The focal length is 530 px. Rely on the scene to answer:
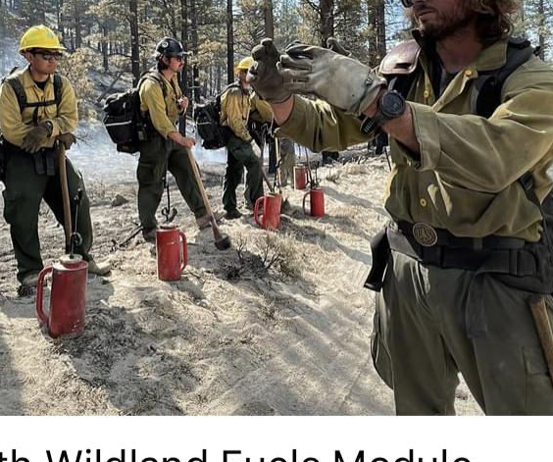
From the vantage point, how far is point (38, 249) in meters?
4.99

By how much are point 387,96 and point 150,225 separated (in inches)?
219

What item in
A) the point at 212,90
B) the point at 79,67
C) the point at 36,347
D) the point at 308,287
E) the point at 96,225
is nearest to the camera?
the point at 36,347

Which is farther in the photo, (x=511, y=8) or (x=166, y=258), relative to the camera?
(x=166, y=258)

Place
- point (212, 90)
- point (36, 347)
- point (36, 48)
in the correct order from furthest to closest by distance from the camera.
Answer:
point (212, 90) → point (36, 48) → point (36, 347)

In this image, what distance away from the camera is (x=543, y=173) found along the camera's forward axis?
2055 mm

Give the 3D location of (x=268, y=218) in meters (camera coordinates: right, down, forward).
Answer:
(-0.13, -0.18, 7.25)

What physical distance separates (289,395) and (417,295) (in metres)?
1.76

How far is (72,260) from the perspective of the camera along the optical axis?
3.72 meters

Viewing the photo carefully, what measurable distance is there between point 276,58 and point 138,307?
2.99 m

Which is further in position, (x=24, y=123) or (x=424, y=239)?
(x=24, y=123)

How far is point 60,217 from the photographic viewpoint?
5.28 metres

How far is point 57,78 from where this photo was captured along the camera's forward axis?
5089 mm

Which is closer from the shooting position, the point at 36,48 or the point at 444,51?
the point at 444,51

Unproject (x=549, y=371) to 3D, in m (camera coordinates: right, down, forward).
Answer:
(0.94, 0.49, 2.02)

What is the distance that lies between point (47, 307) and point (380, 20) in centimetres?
1722

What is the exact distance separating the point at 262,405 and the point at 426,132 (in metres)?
2.39

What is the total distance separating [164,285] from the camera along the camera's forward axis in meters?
5.02

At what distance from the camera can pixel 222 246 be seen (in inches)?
251

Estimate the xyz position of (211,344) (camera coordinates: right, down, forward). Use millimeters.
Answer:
(-518, 888, 4123)

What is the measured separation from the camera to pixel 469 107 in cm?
202

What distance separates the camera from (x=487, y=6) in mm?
2088

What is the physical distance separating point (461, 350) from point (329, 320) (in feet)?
9.43
